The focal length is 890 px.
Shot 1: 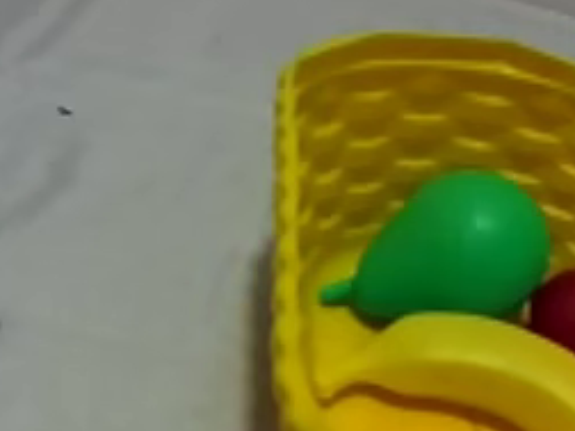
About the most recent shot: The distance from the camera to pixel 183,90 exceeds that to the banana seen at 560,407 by 16.9 cm.
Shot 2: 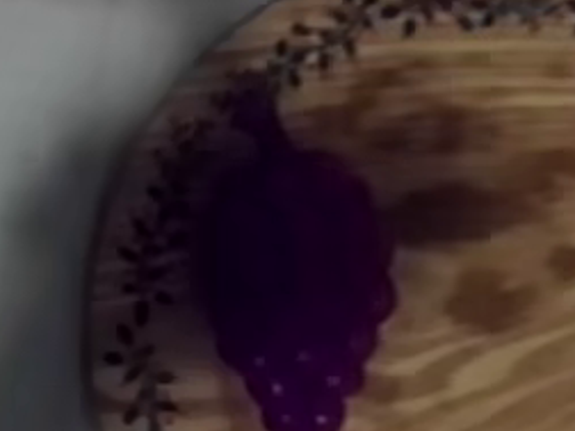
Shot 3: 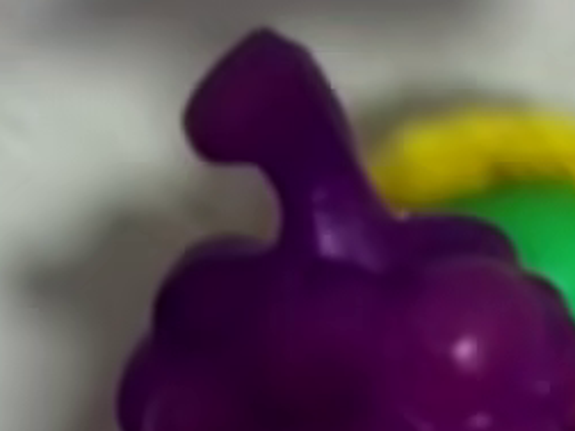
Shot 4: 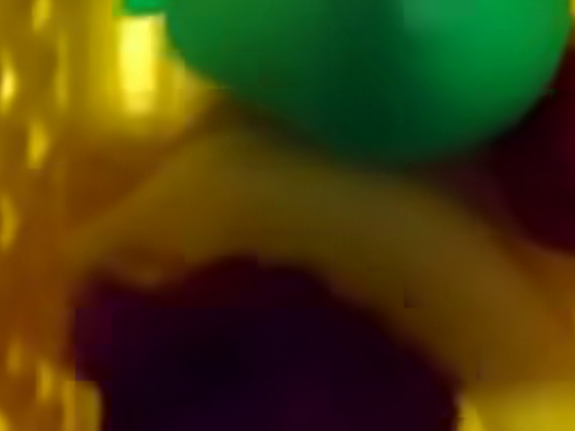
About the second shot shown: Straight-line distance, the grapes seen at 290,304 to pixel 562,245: 12.5 cm.
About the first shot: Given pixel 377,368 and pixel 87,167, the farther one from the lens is pixel 87,167.
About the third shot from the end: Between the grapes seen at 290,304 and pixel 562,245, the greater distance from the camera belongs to pixel 562,245.
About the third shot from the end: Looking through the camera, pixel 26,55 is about 31.2 cm away.
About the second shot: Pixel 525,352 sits 34.3 cm from the camera.
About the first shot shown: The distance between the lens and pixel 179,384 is 32.4 cm.
